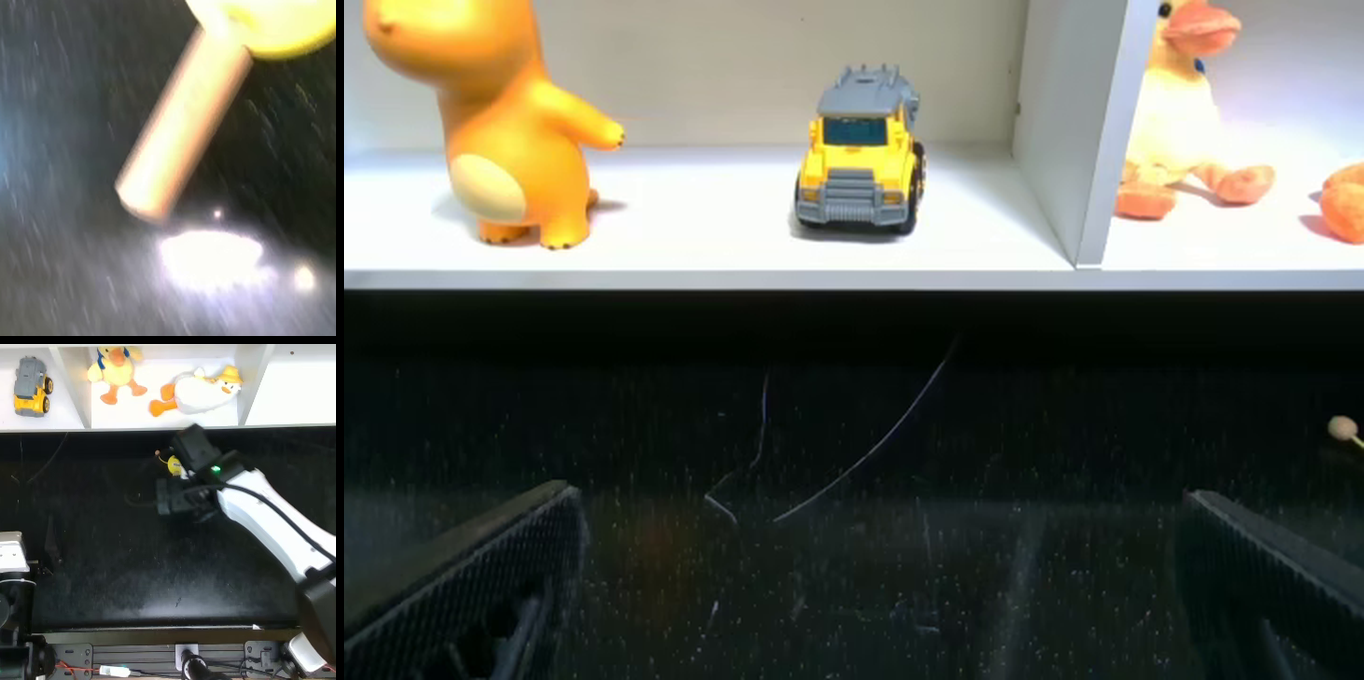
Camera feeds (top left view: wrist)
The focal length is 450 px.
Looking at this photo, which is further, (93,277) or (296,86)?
(93,277)

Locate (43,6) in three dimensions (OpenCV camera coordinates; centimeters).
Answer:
(-4.0, -5.3, 14.9)

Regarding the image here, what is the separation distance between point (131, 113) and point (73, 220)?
43 millimetres

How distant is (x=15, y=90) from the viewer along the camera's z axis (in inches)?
6.18

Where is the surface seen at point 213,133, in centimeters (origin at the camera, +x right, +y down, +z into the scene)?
(1.4, -1.1, 14.2)

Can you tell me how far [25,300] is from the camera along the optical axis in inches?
6.69

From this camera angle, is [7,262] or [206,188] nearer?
[206,188]

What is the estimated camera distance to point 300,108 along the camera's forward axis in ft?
0.44

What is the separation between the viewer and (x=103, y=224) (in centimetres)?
15.7

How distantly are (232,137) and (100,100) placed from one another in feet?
0.15

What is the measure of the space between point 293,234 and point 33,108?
9.6 cm

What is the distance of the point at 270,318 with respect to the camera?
0.15 m

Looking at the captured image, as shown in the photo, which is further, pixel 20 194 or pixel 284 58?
pixel 20 194

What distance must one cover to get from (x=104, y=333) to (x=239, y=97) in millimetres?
97

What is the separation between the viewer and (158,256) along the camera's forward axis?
0.15 m

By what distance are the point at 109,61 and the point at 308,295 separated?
3.91 inches

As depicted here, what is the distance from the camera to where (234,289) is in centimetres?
15.0

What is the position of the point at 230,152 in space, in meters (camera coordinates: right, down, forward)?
(0.020, -0.005, 0.143)

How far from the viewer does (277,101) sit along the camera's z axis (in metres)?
0.14

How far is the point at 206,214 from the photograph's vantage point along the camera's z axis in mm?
148

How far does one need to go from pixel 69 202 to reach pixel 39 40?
55 millimetres
